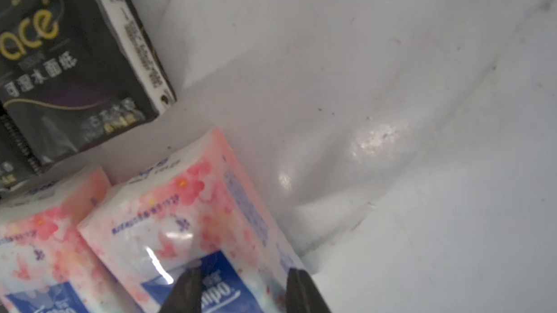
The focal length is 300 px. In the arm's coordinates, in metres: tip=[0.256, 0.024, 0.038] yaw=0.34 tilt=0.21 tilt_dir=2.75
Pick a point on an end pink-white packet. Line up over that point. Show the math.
End pink-white packet: at (178, 214)
Where the gripper would land: (246, 289)
Gap right in the image ≈ -0.020 m
Gap up in the image ≈ 0.024 m
Image right, in the arm's axes = (cos(yaw), sin(yaw)) = (cos(0.34), sin(0.34)) = (0.943, 0.333)
Image up, in the arm's axes = (-sin(yaw), cos(yaw)) = (-0.333, 0.943)
Move = gap right × image right + gap up × image up = -0.020 × (0.943, 0.333) + 0.024 × (-0.333, 0.943) = (-0.027, 0.016) m
New position = tip + move = (0.256, 0.024) + (-0.027, 0.016) = (0.229, 0.040) m
Length of the move = √((-0.027)² + 0.016²) = 0.031 m
Lined up before the move (within 0.02 m)? 0.031 ≥ 0.02, so no
